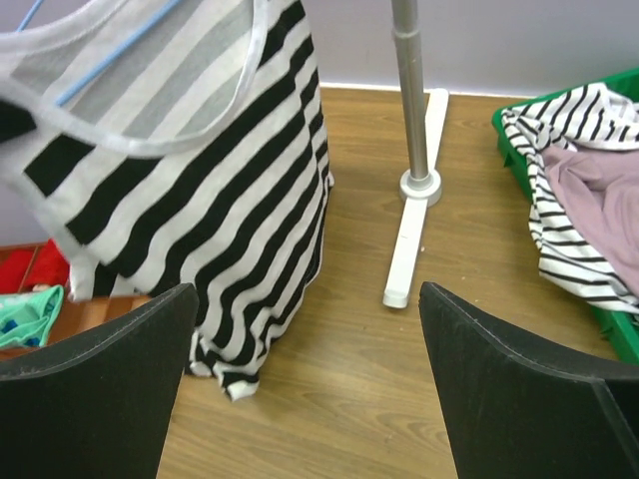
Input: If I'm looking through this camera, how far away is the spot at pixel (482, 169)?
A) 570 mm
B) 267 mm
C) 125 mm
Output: A
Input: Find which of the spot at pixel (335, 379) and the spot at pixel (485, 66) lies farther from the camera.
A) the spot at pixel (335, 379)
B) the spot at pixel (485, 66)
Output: B
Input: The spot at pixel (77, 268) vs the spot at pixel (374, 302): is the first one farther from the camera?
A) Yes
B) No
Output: B
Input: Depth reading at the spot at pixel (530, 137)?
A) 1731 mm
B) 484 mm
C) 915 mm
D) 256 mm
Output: B
